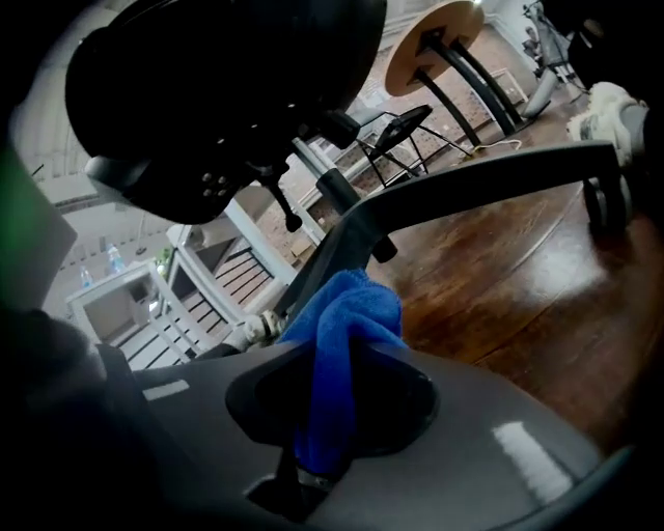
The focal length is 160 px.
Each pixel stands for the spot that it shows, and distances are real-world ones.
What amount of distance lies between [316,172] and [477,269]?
288mm

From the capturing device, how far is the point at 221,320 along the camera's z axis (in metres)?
1.836

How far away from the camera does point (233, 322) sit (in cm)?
87.5

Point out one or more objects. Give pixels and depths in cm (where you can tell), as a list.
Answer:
- floor [540, 281]
- cloth [348, 323]: 8.9 cm
- chair legs [467, 192]

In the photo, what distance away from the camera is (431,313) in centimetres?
18.2

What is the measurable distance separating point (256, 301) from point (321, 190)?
276.0cm

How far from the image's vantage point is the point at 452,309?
6.32 inches

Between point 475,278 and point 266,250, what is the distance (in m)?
0.690

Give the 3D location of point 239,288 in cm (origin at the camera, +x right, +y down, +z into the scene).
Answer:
(-164.8, 47.3, 245.2)

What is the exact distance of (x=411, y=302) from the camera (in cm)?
22.6

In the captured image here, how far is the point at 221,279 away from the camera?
2252 millimetres

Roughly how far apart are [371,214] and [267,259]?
575 millimetres

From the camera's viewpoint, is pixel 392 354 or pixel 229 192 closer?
pixel 392 354

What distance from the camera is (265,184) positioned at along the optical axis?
0.262 meters

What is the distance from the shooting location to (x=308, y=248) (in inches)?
90.33

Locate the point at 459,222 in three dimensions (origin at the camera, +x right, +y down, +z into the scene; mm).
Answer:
(283, -89, 295)

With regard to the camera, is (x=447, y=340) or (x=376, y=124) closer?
(x=447, y=340)

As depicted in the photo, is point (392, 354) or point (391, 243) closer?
point (392, 354)
